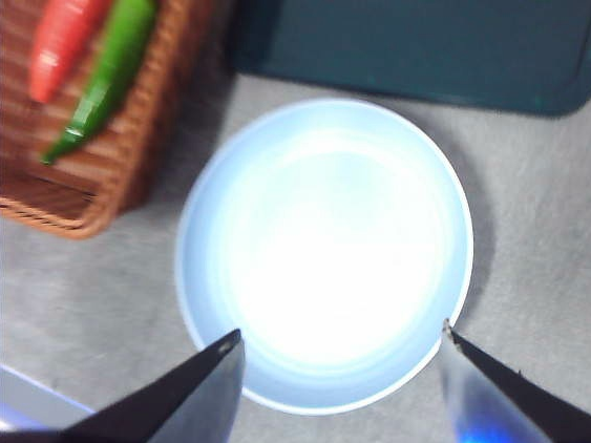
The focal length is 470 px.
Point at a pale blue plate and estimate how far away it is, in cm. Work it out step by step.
Location: (324, 250)
Endpoints: (221, 148), (430, 361)
Size in pixels = sqrt((430 - 221)^2 + (361 - 148)^2) = 298 px
True size ≈ 19.6 cm
Depth = focal length * true size / size in pixels = 470 * 19.6 / 298 = 30.9 cm
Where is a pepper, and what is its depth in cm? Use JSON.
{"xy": [106, 77], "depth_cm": 35.0}
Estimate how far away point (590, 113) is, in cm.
28.2
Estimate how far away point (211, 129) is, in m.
0.365
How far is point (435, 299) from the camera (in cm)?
29.5
